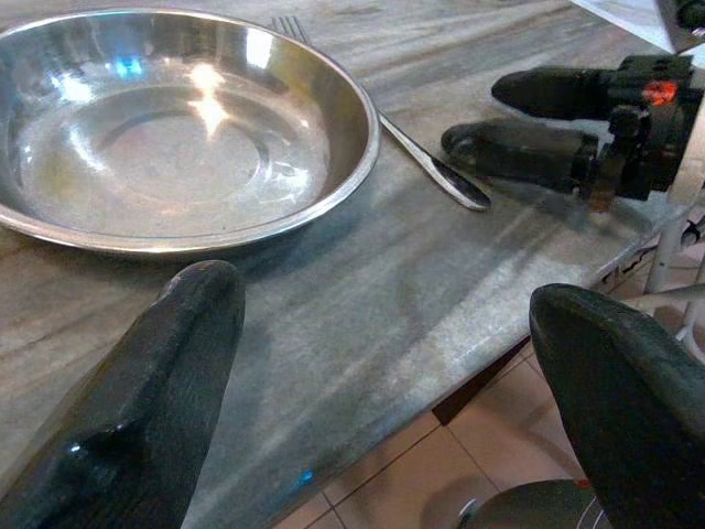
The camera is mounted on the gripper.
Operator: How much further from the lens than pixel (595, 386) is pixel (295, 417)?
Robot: Approximately 0.054 metres.
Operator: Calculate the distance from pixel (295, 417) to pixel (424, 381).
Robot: Approximately 0.043 metres.
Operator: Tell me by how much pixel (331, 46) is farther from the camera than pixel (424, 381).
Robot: Approximately 0.132 metres.
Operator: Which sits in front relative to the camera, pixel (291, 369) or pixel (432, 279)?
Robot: Pixel (291, 369).
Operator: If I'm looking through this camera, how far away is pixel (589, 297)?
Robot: Approximately 0.084 metres.
